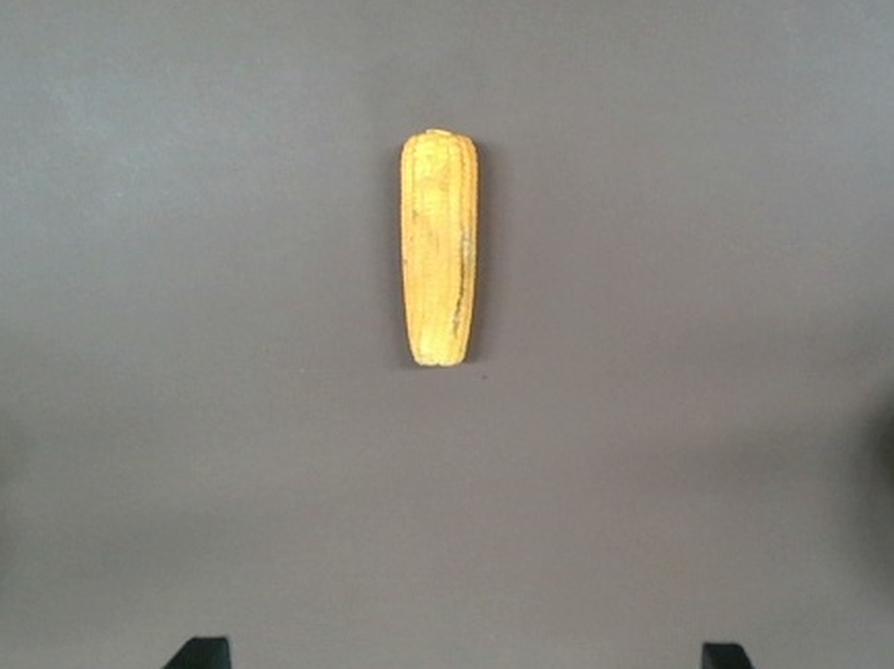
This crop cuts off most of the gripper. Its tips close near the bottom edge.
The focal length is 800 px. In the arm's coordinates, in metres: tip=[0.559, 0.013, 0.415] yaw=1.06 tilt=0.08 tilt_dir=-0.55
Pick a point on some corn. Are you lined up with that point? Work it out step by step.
Corn: at (441, 167)
Spot straight below the gripper: (507, 341)
Gap right in the image ~ -0.039 m
Gap up in the image ~ 0.119 m
Image right, in the arm's axes = (cos(yaw), sin(yaw)) = (cos(1.06), sin(1.06)) = (0.489, 0.872)
Image up, in the arm's axes = (-sin(yaw), cos(yaw)) = (-0.872, 0.489)
Move = gap right * image right + gap up * image up = -0.039 * (0.489, 0.872) + 0.119 * (-0.872, 0.489) = (-0.123, 0.024) m
Goal = tip + move = (0.559, 0.013) + (-0.123, 0.024) = (0.436, 0.037) m
Length of the move = sqrt((-0.123)**2 + 0.024**2) = 0.125 m
Lined up (within 0.02 m)? 0.125 >= 0.02, so no
